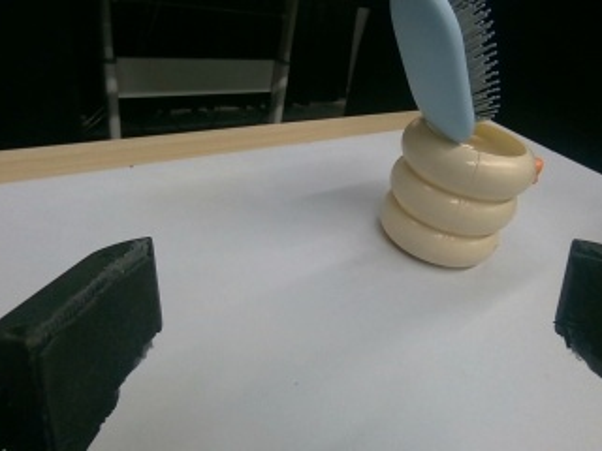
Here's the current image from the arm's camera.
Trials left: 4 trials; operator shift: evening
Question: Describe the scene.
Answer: A glossy cream cup shaped like stacked rings stands on a white tabletop, with a light blue hairbrush sticking out of it. Dark gripper fingers show at the left and right edges, and the background is mostly dark.

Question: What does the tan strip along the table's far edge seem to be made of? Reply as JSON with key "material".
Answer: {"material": "wood"}

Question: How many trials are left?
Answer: There are 4 trials left.

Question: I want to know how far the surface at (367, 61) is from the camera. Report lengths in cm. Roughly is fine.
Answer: I'd say 162cm.

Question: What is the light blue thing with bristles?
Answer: A hairbrush

